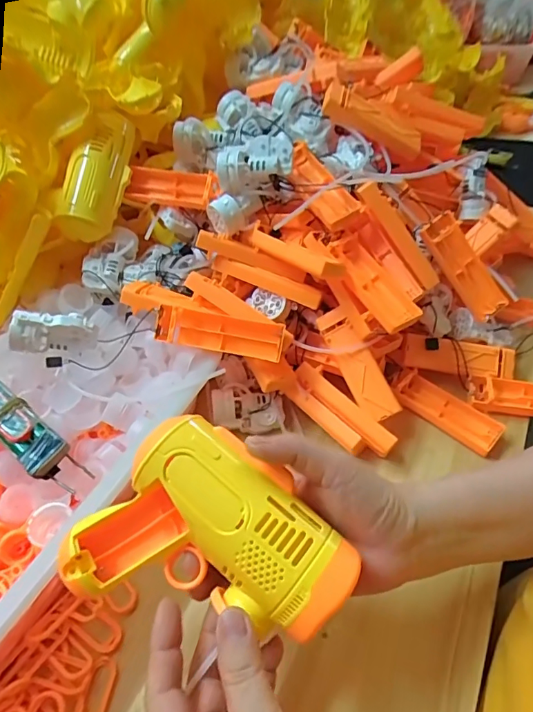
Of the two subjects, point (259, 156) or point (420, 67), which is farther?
point (420, 67)

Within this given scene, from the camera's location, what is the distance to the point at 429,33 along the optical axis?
0.842 m

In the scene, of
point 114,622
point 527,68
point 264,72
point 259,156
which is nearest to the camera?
point 114,622

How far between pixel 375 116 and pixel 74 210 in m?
0.311

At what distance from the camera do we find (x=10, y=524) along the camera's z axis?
334 mm

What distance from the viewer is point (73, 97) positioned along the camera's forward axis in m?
0.437

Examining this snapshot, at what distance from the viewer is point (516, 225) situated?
1.585ft

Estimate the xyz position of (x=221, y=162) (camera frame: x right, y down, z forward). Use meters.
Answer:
(-0.041, -0.177, 0.422)

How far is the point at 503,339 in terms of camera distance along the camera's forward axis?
476 millimetres

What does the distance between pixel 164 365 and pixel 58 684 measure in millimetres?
243

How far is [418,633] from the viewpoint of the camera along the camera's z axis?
322mm

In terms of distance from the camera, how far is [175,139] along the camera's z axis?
0.488 m

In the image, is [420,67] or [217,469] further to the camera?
[420,67]

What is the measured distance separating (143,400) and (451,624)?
11.26 inches

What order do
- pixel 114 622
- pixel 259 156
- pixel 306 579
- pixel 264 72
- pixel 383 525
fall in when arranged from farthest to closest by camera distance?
pixel 264 72 > pixel 259 156 > pixel 114 622 > pixel 383 525 > pixel 306 579

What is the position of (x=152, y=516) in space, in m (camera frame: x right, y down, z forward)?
(-0.069, 0.097, 0.280)

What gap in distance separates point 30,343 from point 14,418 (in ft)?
0.219

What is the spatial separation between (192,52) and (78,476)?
0.494 metres

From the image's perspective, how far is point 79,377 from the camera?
39.1 cm

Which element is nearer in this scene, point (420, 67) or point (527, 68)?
point (420, 67)

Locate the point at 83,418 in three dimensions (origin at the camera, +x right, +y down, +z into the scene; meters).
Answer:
(-0.152, 0.052, 0.385)

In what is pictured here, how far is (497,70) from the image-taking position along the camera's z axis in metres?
0.919

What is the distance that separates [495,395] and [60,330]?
402 mm
